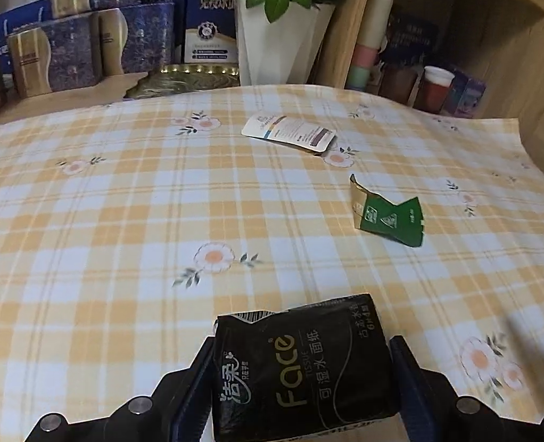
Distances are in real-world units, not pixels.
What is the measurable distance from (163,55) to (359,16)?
42.5cm

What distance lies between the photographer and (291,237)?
278 mm

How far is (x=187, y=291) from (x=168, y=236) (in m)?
0.058

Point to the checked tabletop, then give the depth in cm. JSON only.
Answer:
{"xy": [91, 232], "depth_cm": 25.7}

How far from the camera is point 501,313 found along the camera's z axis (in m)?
0.239

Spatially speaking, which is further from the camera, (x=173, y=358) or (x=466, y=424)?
(x=173, y=358)

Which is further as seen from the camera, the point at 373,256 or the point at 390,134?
the point at 390,134

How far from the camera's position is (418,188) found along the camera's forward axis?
367 mm

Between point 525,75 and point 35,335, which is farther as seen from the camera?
point 525,75

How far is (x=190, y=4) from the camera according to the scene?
0.602 meters

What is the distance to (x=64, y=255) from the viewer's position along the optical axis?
236mm

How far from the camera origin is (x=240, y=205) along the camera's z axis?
0.302m

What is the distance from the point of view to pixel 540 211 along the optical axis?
0.394 metres

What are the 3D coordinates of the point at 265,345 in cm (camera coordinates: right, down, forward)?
(-0.3, 4.2, 10.5)

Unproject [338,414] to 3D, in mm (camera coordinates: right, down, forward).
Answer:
(20, 61, 90)

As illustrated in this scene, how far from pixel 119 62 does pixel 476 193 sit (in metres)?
0.739

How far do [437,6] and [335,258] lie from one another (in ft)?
2.823

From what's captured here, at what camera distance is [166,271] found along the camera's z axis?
0.238 meters
